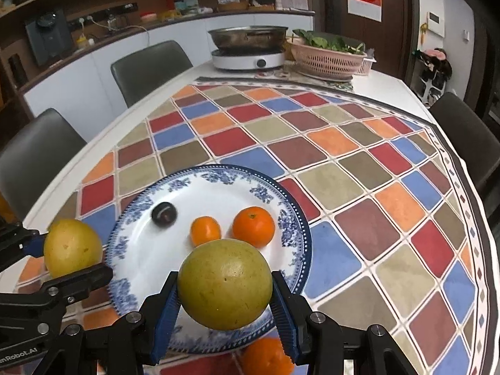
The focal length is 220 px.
<question>In this gripper camera view, is the green fruit located at column 224, row 281 narrow enough to fit between fingers that open to 4 inches? (Y/N)</question>
<answer>Y.</answer>
<question>The yellow fruit located at column 73, row 246 is where the green fruit located at column 224, row 281 has to end up. Which way does it move, left or right?</question>
<answer>Left.</answer>
<question>The blue-patterned plate located at column 143, row 252 is fixed in place; which horizontal direction should the green fruit located at column 224, row 281 be shifted to reach it?</question>
<answer>Left.</answer>
<question>If the robot picked up the blue-patterned plate located at column 143, row 252 and set it down at the yellow fruit located at column 73, row 246, would the object move farther from the camera or closer to the camera?</question>
<answer>Closer.</answer>
